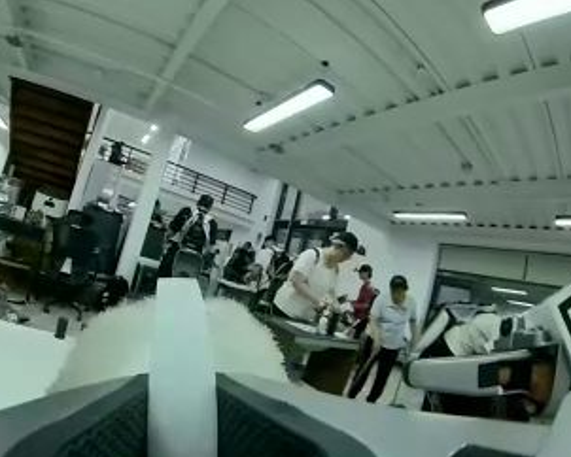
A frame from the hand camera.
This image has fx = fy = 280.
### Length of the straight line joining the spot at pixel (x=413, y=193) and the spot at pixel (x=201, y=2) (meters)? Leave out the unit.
4.079

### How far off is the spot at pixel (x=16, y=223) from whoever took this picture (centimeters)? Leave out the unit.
189.2

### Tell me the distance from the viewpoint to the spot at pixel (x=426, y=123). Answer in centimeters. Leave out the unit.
269.9

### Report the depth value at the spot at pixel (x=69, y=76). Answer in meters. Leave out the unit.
2.530

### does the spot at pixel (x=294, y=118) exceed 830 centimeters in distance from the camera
No.

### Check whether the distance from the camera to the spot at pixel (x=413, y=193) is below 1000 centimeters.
Yes.

